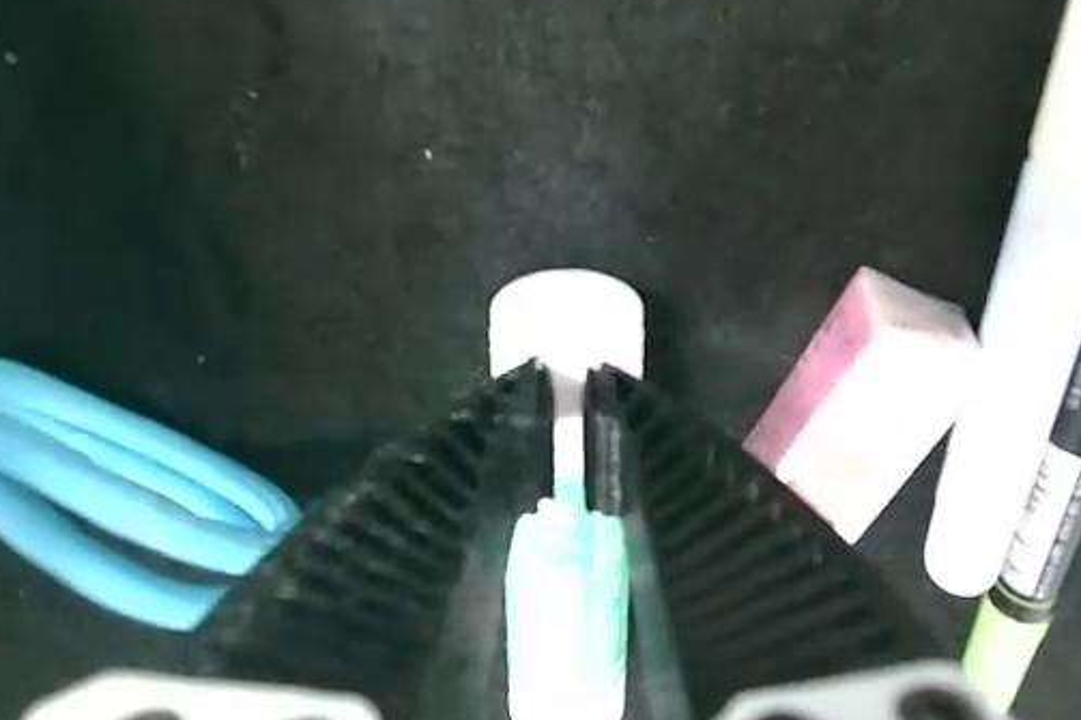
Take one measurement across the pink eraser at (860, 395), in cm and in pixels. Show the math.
True span ≈ 2.1 cm
Edges: (802, 357), (933, 444)
Span in the image = sqrt((933 - 802)^2 + (444 - 357)^2) = 157 px
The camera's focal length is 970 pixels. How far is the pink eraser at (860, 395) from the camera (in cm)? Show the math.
Distance = focal length * true span / span in the image = 970 * 2.1 / 157 = 13.0 cm
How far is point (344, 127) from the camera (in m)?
0.125
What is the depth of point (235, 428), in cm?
15.3
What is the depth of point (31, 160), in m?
0.130
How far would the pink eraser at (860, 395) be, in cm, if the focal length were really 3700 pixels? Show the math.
Distance = focal length * true span / span in the image = 3700 * 2.1 / 157 = 49.5 cm
